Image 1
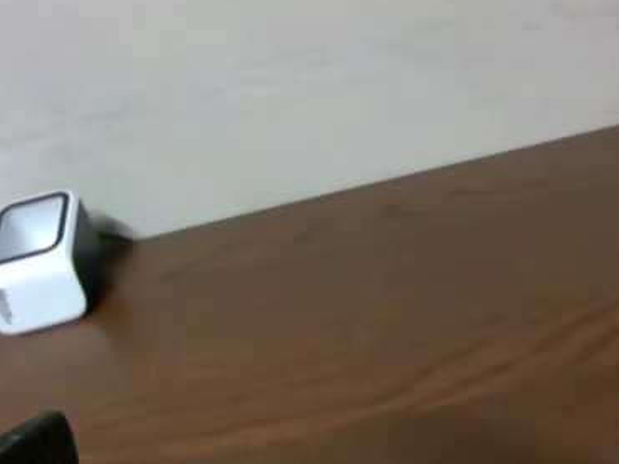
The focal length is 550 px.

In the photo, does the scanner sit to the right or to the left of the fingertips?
left
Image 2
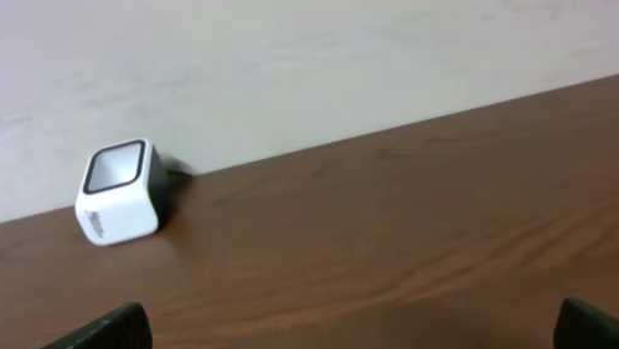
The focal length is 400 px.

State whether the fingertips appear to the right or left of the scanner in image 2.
right
